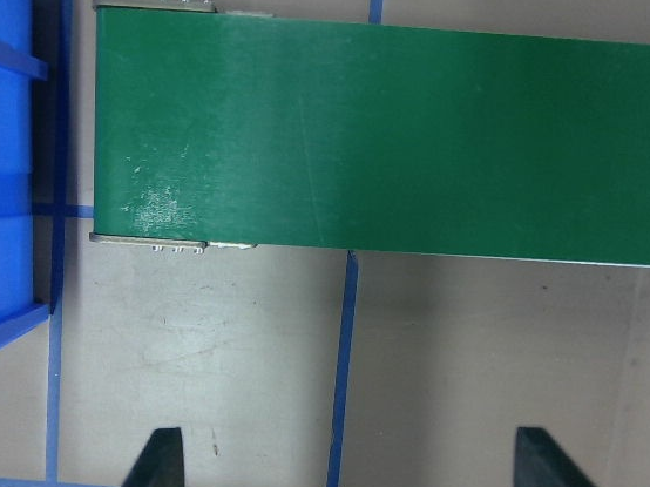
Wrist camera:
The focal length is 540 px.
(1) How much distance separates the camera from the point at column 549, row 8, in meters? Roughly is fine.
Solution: approx. 0.43 meters
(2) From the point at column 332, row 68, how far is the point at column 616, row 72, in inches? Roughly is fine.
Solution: approx. 8 inches
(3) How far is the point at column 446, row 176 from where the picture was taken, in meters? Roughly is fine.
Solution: approx. 0.37 meters
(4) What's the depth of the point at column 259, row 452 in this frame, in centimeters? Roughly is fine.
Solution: approx. 46 centimeters
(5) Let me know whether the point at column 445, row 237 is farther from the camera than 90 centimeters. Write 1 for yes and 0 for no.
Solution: 0
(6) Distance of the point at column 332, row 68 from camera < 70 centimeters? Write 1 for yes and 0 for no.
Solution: 1
